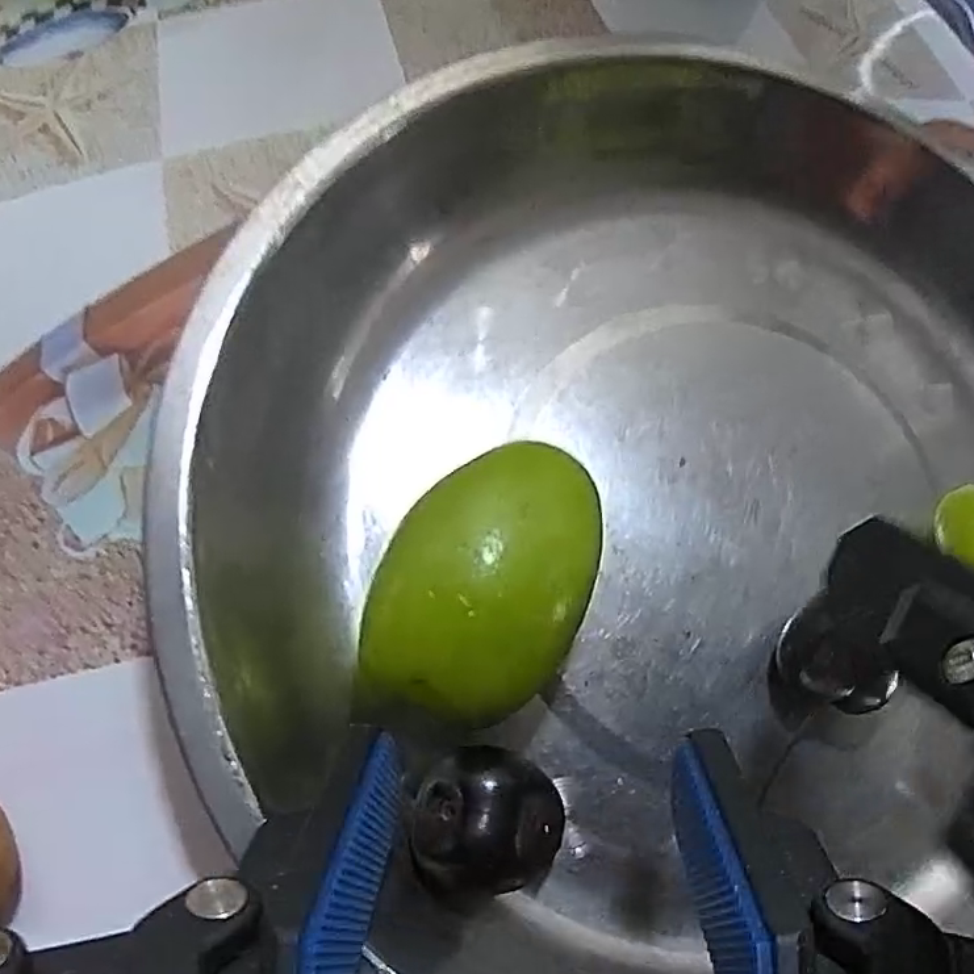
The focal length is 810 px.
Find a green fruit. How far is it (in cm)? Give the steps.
Position in the image: (481, 582)
Endpoints: (440, 720), (527, 442)
Apparent size = √((527 − 440)² + (720 − 442)²) = 291 px
Actual size ≈ 5.1 cm
Depth = focal length × actual size / apparent size = 810 × 5.1 / 291 = 14.2 cm
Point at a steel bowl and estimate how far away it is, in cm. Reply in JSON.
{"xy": [777, 136], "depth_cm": 18.3}
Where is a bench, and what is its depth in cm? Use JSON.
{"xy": [278, 44], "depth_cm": 19.2}
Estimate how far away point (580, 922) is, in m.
0.146
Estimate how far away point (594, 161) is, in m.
0.181
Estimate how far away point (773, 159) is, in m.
0.187
